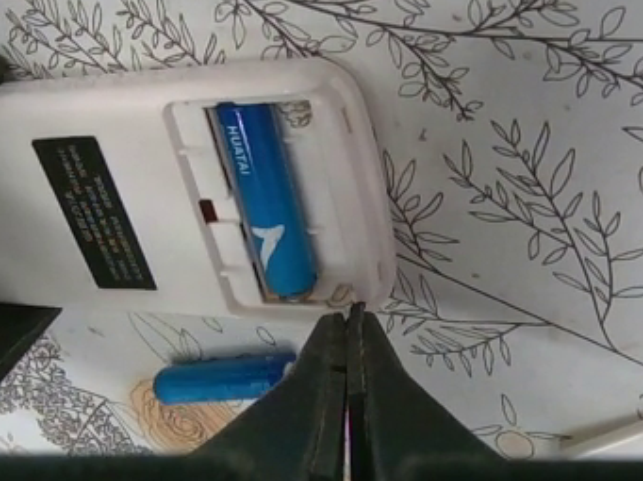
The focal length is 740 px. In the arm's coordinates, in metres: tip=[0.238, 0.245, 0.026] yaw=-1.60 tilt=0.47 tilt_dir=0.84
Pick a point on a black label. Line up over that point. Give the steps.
Black label: at (74, 163)
Spot straight below the gripper: (371, 293)
Error right in the image ≈ -0.058 m
Error up in the image ≈ 0.027 m
Image right, in the arm's axes = (cos(yaw), sin(yaw)) = (cos(-1.60), sin(-1.60)) = (-0.029, -1.000)
Image up, in the arm's axes = (-sin(yaw), cos(yaw)) = (1.000, -0.029)
Move = error right × image right + error up × image up = -0.058 × (-0.029, -1.000) + 0.027 × (1.000, -0.029) = (0.029, 0.057) m
Target = tip + move = (0.238, 0.245) + (0.029, 0.057) = (0.267, 0.302) m
Distance to move = √(0.029² + 0.057²) = 0.064 m
Lined up before moving (within 0.02 m)? 0.064 ≥ 0.02, so no
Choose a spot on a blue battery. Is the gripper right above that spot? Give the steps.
Blue battery: at (249, 134)
Spot straight below the gripper: (371, 293)
Error right in the image ≈ -0.019 m
Error up in the image ≈ 0.038 m
Image right, in the arm's axes = (cos(yaw), sin(yaw)) = (cos(-1.60), sin(-1.60)) = (-0.029, -1.000)
Image up, in the arm's axes = (-sin(yaw), cos(yaw)) = (1.000, -0.029)
Move = error right × image right + error up × image up = -0.019 × (-0.029, -1.000) + 0.038 × (1.000, -0.029) = (0.039, 0.018) m
Target = tip + move = (0.238, 0.245) + (0.039, 0.018) = (0.277, 0.263) m
Distance to move = √(0.039² + 0.018²) = 0.043 m
Lined up (within 0.02 m)? 0.043 ≥ 0.02, so no
